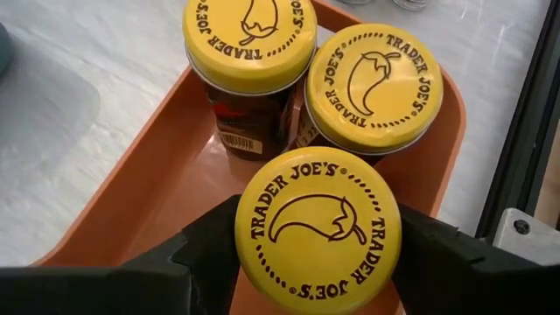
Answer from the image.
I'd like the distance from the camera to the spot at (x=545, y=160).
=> 202 millimeters
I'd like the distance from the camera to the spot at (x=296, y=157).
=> 80 millimeters
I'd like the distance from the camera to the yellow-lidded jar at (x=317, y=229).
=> 77 millimeters
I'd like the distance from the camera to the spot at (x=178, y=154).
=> 183 millimeters
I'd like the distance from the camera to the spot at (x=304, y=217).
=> 77 millimeters
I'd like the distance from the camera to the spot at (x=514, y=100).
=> 229 millimeters
